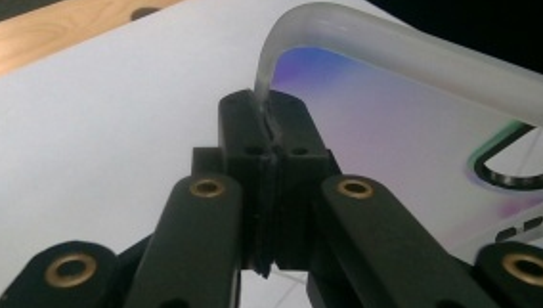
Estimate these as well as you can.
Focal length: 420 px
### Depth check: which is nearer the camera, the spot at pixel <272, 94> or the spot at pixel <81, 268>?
I'd say the spot at pixel <81, 268>.

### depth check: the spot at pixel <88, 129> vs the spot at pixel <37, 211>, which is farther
The spot at pixel <88, 129>, it's more distant.

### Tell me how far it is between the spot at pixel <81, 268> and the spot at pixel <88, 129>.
roughly 29.6 cm

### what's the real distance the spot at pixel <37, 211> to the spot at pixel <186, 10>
Around 29.0 cm, point to point.

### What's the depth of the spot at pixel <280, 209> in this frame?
Approximately 9.1 cm.

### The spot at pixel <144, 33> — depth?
42.5 cm or so.

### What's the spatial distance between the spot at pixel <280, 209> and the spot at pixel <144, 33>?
My estimate is 38.6 cm.

